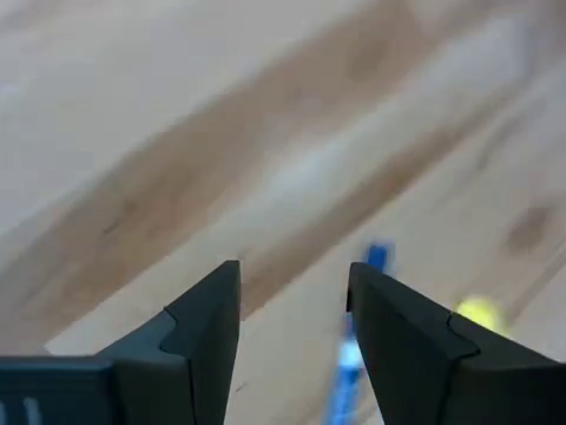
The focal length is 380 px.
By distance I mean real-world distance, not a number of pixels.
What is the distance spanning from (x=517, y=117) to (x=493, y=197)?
48 mm

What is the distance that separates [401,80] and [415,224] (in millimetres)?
74

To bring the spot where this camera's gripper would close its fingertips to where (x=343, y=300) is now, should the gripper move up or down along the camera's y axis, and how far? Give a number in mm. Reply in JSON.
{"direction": "down", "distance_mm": 23}

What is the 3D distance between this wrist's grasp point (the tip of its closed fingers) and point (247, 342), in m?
0.079

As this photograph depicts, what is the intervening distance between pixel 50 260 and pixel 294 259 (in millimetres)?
104

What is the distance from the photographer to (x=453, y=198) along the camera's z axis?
8.15 inches

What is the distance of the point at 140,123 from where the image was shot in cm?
16.0

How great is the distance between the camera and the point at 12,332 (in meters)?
0.145

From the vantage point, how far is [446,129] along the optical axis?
0.205m

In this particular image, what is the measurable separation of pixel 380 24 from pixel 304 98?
2.25 inches

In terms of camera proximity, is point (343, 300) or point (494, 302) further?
point (494, 302)

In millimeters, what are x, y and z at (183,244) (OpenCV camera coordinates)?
(-44, 14, 165)

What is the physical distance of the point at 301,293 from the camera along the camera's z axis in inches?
7.15

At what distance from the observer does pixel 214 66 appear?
0.169m

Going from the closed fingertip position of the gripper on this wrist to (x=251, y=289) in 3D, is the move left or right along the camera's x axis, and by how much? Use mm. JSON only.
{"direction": "left", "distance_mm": 20}

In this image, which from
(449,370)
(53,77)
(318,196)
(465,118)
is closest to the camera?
(449,370)

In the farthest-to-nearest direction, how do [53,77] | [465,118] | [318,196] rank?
[465,118] > [318,196] > [53,77]

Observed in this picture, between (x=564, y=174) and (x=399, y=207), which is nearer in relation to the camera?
(x=399, y=207)

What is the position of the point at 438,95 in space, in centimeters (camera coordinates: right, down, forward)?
(8.1, -6.2, 20.4)

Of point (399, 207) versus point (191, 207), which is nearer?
point (191, 207)

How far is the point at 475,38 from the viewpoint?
0.692ft

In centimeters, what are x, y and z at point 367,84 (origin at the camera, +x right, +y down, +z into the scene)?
(4.2, -6.3, 19.2)

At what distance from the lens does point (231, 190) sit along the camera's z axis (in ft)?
0.563

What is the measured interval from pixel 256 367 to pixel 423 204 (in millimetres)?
117

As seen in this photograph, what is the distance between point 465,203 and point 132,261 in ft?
0.562

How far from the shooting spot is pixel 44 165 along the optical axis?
14.9cm

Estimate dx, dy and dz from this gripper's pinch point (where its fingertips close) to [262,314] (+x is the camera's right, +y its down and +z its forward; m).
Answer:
(-0.015, 0.027, 0.066)
